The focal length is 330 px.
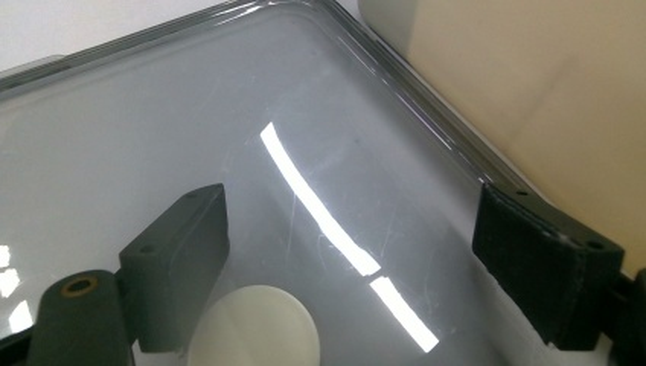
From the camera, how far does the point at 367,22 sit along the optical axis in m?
0.160

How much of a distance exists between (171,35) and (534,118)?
159mm

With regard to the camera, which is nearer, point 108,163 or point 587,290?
point 587,290

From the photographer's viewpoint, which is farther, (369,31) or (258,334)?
(369,31)

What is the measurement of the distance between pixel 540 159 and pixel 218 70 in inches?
5.18

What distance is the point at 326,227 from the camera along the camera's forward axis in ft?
0.365

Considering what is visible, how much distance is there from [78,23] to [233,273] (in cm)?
16.0

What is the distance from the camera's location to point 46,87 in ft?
0.471

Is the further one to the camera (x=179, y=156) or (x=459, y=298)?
(x=179, y=156)

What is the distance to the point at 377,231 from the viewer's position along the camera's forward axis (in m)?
0.110

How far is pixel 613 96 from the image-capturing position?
79mm

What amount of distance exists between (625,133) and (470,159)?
4.7 cm

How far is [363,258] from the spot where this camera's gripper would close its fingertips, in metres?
0.017

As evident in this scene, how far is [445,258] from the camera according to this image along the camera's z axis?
10.6 cm

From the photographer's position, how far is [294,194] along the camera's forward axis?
0.117 m

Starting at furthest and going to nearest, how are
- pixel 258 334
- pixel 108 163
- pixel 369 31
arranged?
1. pixel 369 31
2. pixel 108 163
3. pixel 258 334

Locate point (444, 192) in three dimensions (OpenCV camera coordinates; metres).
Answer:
(0.043, 0.003, 0.117)

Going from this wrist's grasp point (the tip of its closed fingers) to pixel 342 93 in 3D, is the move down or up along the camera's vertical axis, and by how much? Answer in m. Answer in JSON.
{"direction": "up", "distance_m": 0.046}

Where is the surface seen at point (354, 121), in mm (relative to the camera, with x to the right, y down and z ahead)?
(13, -25, 133)

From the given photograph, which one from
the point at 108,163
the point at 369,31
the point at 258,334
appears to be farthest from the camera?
the point at 369,31

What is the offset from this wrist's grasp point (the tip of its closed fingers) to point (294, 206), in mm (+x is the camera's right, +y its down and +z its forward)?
(-18, 0, 3)

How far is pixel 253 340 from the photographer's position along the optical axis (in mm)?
91

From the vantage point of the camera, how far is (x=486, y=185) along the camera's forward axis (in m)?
0.084

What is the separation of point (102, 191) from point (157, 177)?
2.0 cm

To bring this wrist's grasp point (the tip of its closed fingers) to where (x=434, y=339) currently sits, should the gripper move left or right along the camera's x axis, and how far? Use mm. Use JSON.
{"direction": "right", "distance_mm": 23}

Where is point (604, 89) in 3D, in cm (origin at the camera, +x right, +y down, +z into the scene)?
(6.9, -2.3, 8.0)

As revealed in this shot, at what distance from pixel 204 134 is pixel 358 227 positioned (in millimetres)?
71
